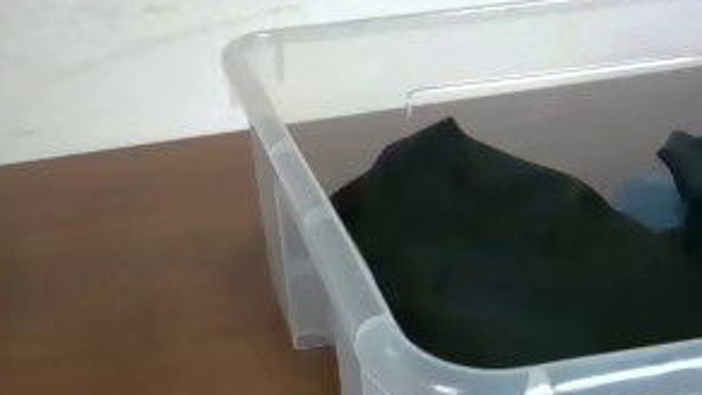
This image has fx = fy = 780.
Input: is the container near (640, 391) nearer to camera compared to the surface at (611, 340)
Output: Yes.
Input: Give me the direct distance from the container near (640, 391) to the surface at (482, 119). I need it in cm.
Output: 28.1 cm.
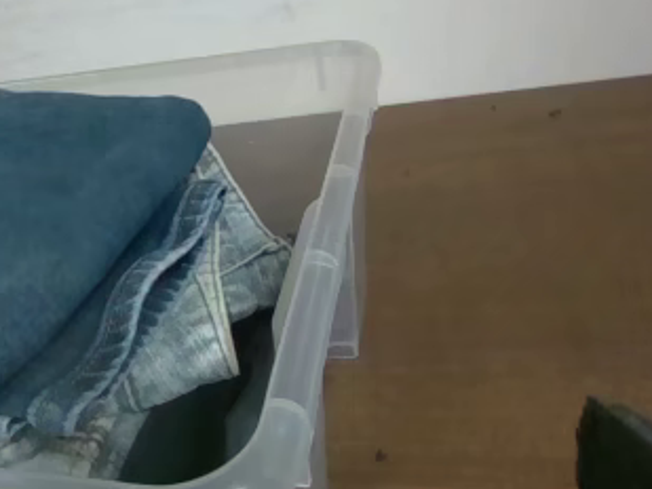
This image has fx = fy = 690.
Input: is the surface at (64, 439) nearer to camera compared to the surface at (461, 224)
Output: Yes.
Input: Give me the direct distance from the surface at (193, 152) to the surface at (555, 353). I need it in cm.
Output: 19.7 cm.
